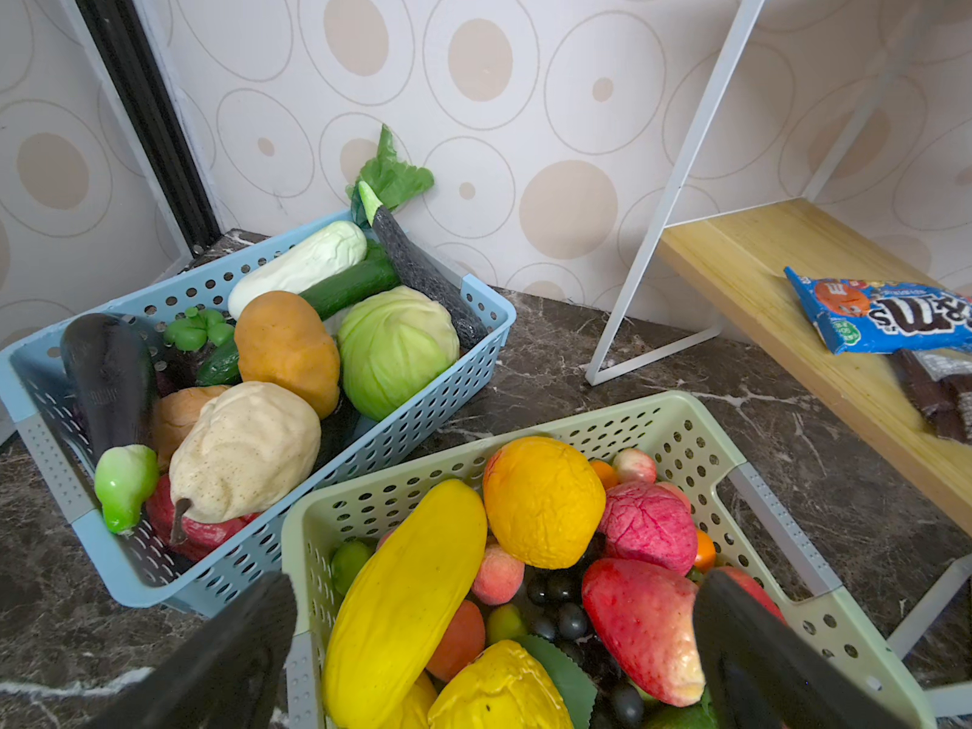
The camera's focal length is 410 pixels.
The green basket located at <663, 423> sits 13.1 inches from the camera.
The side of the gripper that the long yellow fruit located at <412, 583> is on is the left.
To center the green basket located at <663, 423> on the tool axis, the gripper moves 5.7 inches right and 4.0 inches down.
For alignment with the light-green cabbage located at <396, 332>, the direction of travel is left.
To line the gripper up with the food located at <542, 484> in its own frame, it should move 1.2 inches right and 2.7 inches down.
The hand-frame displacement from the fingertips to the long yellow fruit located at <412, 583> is 1.5 inches left, 3.7 inches down and 3.0 inches forward.
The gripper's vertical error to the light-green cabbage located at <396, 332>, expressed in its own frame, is 0.8 inches down.
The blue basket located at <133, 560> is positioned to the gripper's left.
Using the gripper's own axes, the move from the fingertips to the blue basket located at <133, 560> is 6.9 inches left, 3.3 inches down and 3.2 inches forward.
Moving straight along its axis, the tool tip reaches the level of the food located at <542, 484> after 4.4 inches.
